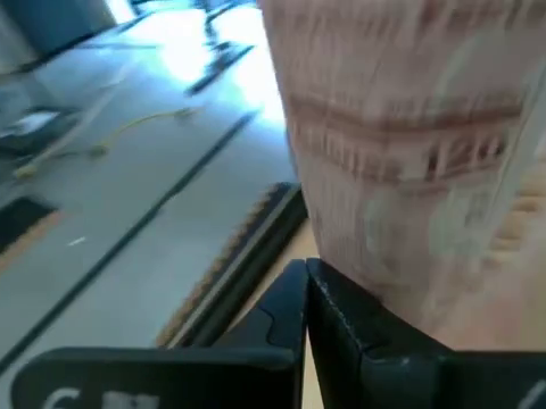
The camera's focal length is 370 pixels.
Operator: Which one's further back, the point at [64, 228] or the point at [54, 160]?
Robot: The point at [54, 160]
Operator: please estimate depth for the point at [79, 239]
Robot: Approx. 6 ft
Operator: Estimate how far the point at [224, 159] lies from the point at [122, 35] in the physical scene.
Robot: Approx. 9 ft
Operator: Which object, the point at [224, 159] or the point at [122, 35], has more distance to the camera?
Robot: The point at [122, 35]
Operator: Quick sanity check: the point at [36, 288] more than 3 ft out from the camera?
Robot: Yep
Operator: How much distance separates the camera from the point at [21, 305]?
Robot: Approx. 5 ft
